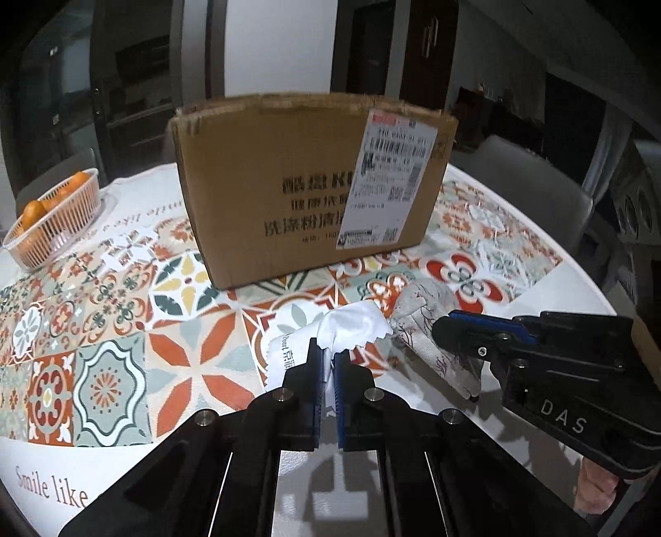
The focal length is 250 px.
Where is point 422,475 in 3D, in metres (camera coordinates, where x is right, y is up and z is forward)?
(0.023, -0.047, 0.045)

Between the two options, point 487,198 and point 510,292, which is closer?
point 510,292

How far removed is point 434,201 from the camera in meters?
0.237

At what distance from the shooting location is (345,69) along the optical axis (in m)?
2.517

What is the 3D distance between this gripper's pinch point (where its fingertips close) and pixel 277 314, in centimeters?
8.2

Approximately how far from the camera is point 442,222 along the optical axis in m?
0.330

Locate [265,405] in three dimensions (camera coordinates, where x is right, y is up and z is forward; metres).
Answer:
(-0.020, -0.040, 0.074)

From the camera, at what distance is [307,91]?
1.100 m

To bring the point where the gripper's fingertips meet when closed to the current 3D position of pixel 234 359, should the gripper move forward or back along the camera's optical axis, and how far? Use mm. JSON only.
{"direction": "forward", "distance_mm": 39}

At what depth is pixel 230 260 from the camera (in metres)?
0.191

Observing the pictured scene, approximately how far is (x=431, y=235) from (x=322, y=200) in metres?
0.180

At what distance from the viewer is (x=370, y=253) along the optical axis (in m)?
0.254

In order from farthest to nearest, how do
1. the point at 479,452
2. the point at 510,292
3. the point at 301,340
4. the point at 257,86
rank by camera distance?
the point at 257,86, the point at 510,292, the point at 301,340, the point at 479,452

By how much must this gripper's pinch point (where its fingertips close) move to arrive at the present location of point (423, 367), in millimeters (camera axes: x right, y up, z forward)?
(73, -30, 44)

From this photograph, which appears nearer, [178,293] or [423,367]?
[423,367]

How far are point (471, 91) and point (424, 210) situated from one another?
3229 mm

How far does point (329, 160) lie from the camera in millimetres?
164

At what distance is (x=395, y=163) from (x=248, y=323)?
6.85 inches

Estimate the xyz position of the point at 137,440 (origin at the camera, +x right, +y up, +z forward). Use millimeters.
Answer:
(-131, -110, 111)

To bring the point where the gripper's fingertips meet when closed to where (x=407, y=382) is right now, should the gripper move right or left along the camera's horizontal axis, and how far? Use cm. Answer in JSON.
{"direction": "right", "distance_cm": 5.7}

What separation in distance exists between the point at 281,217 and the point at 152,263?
0.169 m

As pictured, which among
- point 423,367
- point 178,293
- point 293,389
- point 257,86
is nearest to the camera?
point 293,389

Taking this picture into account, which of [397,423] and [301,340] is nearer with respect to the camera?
[397,423]

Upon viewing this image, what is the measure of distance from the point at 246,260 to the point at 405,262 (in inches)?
6.27

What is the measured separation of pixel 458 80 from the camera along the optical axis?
1898mm

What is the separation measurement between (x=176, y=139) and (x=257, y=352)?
0.507 ft

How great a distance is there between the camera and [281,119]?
0.130 m
